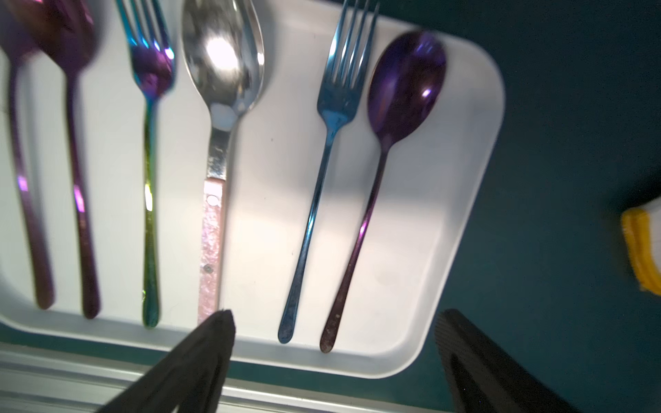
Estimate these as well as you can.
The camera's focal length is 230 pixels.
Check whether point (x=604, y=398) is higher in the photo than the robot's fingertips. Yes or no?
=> No.
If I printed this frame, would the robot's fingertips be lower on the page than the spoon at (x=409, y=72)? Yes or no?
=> Yes.
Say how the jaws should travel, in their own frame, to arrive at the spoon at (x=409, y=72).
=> 0.038 m right, 0.089 m up and 0.079 m forward.
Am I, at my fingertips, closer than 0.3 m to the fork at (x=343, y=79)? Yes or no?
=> Yes.
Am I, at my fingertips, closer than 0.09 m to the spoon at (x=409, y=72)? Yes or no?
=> No.
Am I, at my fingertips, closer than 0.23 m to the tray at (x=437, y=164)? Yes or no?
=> Yes.
